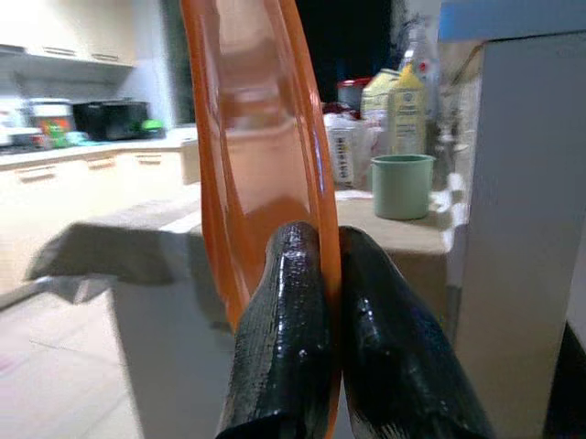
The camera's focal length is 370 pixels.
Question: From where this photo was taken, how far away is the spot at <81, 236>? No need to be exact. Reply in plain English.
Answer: The spot at <81, 236> sits 0.57 metres from the camera.

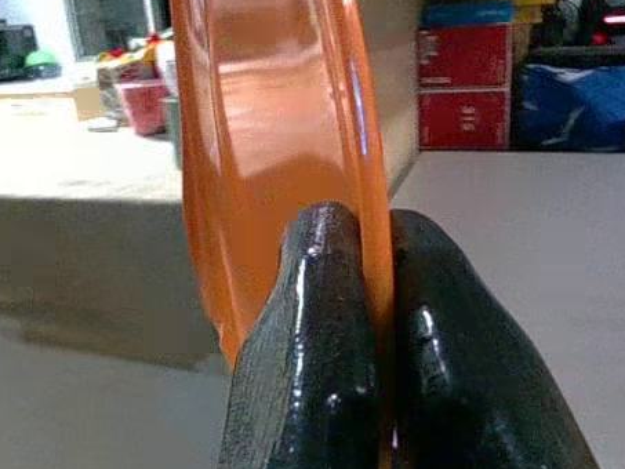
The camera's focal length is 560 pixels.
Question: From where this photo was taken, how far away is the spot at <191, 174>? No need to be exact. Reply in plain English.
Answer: The spot at <191, 174> sits 0.24 metres from the camera.

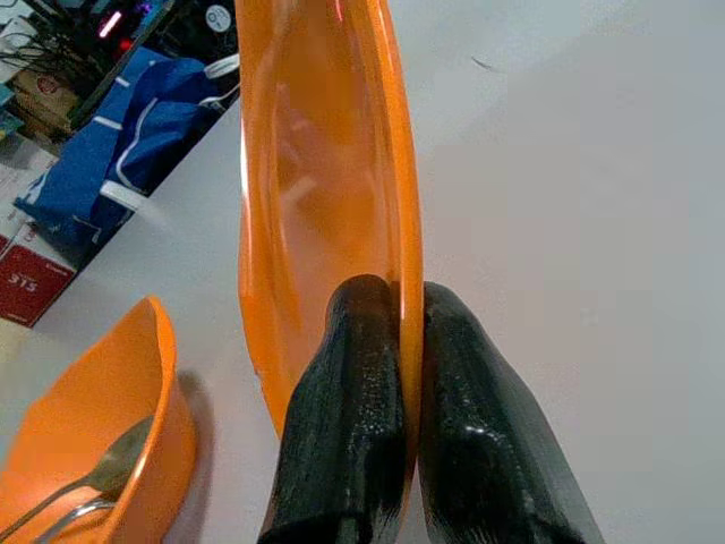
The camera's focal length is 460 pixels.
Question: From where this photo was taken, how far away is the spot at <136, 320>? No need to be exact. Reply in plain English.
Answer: The spot at <136, 320> sits 0.29 metres from the camera.

